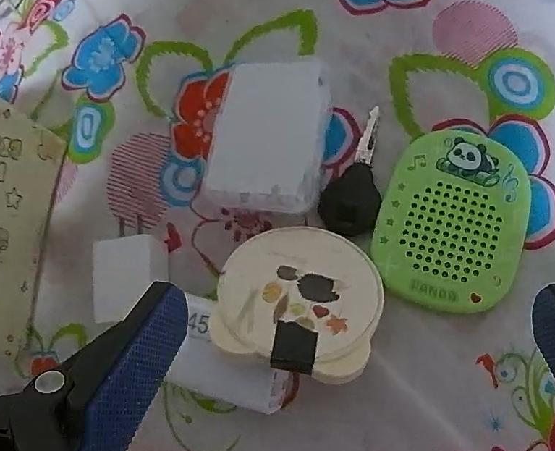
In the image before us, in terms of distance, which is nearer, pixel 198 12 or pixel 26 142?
pixel 26 142

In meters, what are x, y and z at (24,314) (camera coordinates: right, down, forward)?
(-0.171, 0.064, 0.260)

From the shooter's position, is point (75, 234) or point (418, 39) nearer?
point (418, 39)

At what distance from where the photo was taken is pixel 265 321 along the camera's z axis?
0.187 metres

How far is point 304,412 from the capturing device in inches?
8.17

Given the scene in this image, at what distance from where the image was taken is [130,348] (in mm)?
92

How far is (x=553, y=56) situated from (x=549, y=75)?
0.015 m

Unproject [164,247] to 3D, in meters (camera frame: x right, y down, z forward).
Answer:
(-0.064, 0.013, 0.246)

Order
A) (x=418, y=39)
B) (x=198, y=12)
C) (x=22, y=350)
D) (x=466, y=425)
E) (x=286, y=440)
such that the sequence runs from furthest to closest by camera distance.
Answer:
(x=198, y=12), (x=22, y=350), (x=418, y=39), (x=286, y=440), (x=466, y=425)

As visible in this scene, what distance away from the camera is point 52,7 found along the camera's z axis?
0.361m

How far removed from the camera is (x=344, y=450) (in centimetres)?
19.7

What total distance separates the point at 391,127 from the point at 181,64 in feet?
0.493

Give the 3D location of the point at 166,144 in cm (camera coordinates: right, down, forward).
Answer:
(-7.1, -4.9, 27.3)

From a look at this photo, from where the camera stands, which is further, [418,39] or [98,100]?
[98,100]

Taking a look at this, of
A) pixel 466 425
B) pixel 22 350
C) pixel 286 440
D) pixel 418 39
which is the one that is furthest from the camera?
pixel 22 350

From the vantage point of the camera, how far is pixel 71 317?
0.259m

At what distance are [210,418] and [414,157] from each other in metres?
0.173

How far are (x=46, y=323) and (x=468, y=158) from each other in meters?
0.276

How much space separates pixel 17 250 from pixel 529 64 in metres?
0.338

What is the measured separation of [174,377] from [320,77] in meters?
0.168

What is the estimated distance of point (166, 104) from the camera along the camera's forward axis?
11.05 inches

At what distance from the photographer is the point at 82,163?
288 millimetres

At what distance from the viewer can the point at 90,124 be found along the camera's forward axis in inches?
11.59
